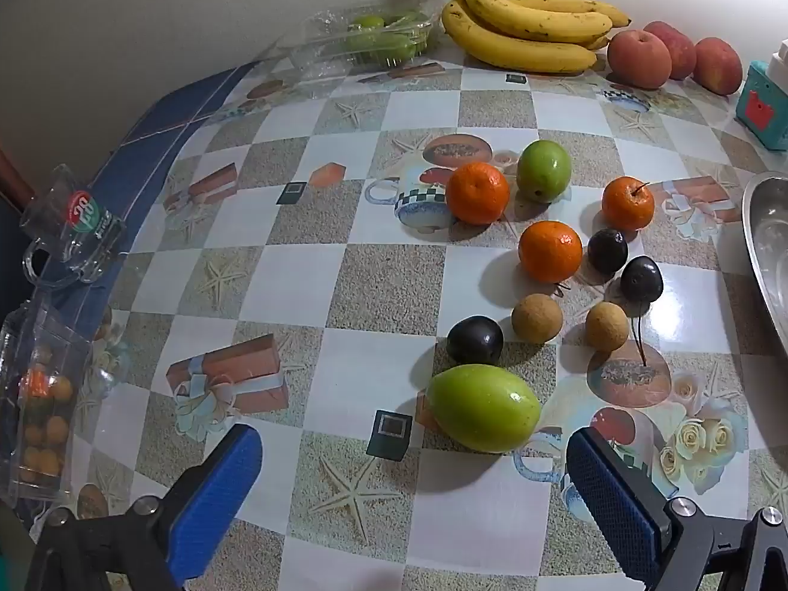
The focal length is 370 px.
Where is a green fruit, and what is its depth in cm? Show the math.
Location: (482, 406)
Endpoints: (462, 444), (500, 368)
Span in pixels = sqrt((500 - 462)^2 + (444 - 368)^2) = 85 px
Real span ≈ 3.8 cm
Depth = focal length * real span / span in pixels = 370 * 3.8 / 85 = 16.5 cm
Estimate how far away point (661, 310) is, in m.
0.19
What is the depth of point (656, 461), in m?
0.15
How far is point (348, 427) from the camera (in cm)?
18.9
